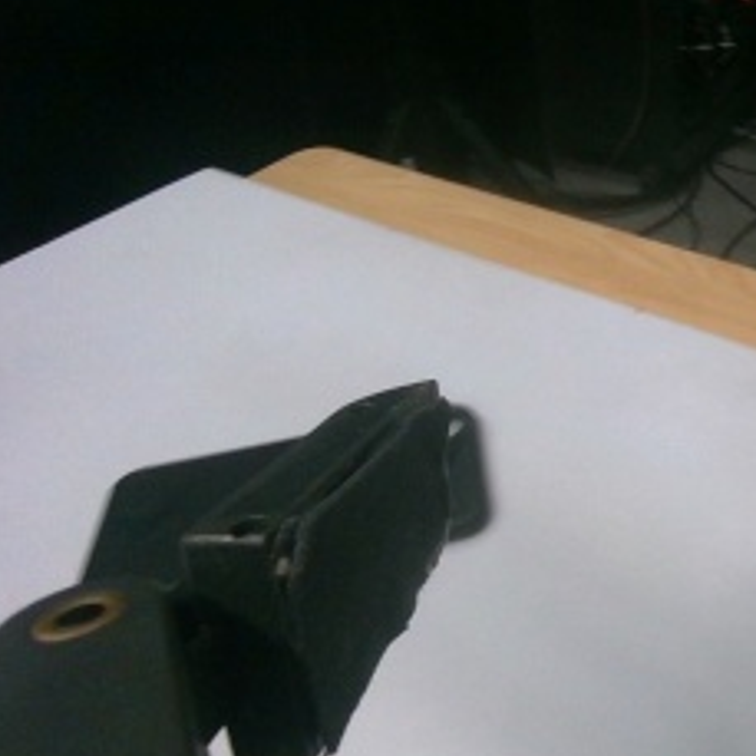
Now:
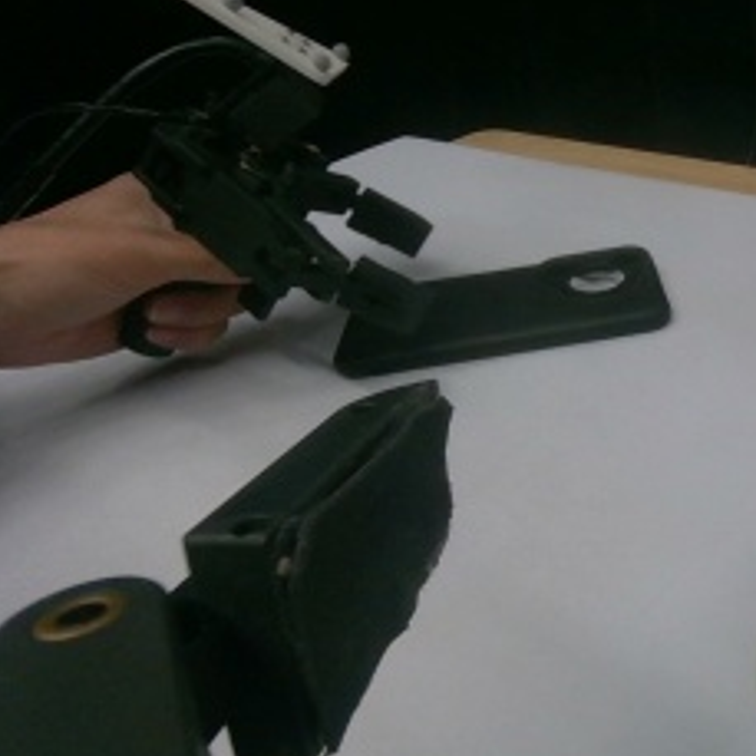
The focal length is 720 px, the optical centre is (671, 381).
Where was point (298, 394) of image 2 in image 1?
hidden
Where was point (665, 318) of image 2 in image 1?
[483, 518]
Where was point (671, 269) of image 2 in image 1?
[497, 424]
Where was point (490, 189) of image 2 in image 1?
[300, 272]
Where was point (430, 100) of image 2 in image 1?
[272, 45]
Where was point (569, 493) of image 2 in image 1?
out of view
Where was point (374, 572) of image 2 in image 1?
on the gripper
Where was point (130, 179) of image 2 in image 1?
out of view
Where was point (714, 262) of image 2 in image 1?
[546, 412]
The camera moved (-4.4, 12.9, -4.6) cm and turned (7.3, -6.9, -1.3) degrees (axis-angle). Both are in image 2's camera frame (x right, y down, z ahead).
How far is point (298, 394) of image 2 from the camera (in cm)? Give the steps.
In image 1: hidden, so can't triangulate
Estimated depth ~ 33.4 cm
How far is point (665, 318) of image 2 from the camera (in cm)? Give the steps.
In image 1: (483, 518)
Lens distortion: small
Without the rotation = (483, 518) rotated by (-7.3, 6.9, 1.3) degrees = (565, 608)
Shift in y = 608 - 318 = 290 px
Pixels from centre = 608 - 381 = 227 px
Depth = (focal length * move down - pixels from centre * move ahead) / shift = (720 * 12.9 - 227 * (-4.6)) / 290 = (9288 - (-1044.2)) / 290 = 10332.2 / 290 = 35.6 cm
